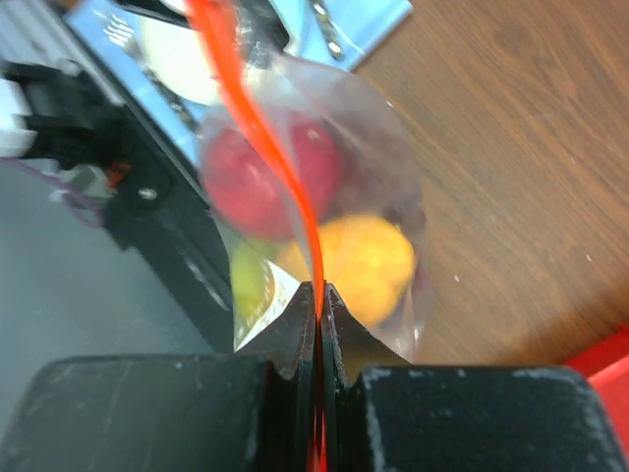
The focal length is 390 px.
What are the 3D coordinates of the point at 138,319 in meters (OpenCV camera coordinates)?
(-0.242, 0.101, 0.504)

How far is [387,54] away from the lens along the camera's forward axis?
1.430ft

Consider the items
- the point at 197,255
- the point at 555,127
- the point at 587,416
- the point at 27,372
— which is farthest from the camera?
the point at 27,372

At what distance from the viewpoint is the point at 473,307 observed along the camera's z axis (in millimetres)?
439

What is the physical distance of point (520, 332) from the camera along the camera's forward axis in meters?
0.432

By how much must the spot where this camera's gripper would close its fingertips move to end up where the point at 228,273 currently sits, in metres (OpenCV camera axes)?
(-0.115, 0.022, 0.330)

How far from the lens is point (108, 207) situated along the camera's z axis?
499 mm

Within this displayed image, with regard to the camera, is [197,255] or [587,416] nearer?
[587,416]

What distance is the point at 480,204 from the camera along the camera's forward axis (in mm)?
430

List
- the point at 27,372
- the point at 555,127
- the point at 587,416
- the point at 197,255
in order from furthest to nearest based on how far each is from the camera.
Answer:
the point at 27,372 → the point at 197,255 → the point at 555,127 → the point at 587,416

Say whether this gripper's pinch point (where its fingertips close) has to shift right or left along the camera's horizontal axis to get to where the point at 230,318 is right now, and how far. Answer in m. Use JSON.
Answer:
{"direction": "left", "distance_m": 0.113}

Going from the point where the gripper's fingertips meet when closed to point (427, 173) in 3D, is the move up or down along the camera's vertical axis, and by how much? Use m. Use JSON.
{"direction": "up", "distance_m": 0.095}

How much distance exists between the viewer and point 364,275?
8.32 inches

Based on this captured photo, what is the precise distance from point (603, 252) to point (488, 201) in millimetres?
132

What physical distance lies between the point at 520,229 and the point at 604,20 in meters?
0.231

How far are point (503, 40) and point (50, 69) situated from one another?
467 mm

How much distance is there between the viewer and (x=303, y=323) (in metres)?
0.099

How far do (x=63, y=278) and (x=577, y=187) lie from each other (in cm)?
64.5

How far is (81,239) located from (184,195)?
161mm

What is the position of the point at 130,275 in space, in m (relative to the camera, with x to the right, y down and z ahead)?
(-0.251, 0.044, 0.502)

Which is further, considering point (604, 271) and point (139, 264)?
point (139, 264)

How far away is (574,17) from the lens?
1.319 ft

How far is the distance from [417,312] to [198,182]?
1.013ft

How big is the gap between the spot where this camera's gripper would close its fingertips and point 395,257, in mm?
86

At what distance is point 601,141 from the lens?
40.5cm

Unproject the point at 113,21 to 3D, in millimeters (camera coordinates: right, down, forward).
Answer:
(-264, -279, 482)

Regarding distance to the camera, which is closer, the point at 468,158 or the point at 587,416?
the point at 587,416
